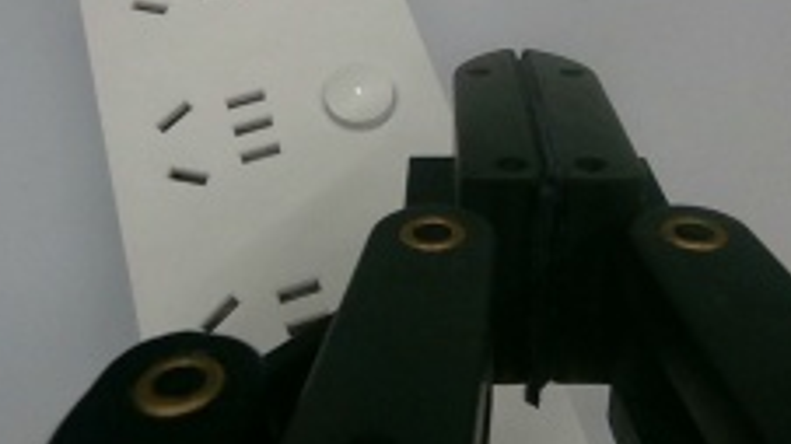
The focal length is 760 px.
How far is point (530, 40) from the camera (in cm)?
20.6
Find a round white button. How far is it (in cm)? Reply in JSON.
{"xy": [362, 89], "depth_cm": 15.4}
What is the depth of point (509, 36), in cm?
20.6
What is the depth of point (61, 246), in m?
0.170
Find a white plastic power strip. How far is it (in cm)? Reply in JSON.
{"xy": [267, 89], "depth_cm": 15.5}
